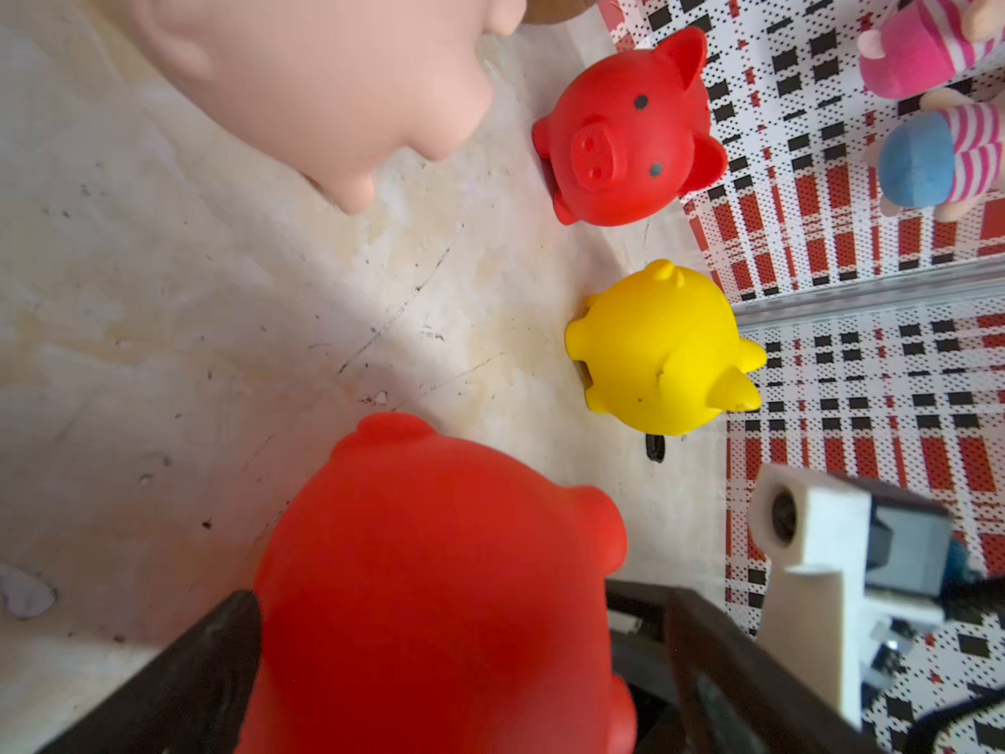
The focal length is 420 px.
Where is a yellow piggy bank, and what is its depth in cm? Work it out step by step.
Location: (669, 359)
Endpoints: (636, 273), (695, 428)
Size in pixels = √((695 − 636)² + (428 − 273)²) = 166 px
Physical size ≈ 10.7 cm
Depth = focal length × physical size / size in pixels = 420 × 10.7 / 166 = 27.1 cm
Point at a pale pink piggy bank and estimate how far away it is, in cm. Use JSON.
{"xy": [335, 82], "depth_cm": 10.6}
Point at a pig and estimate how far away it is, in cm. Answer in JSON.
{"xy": [627, 145], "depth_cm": 25.6}
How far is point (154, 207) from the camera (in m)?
0.133
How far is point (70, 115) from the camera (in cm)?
12.0
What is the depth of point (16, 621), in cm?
10.3
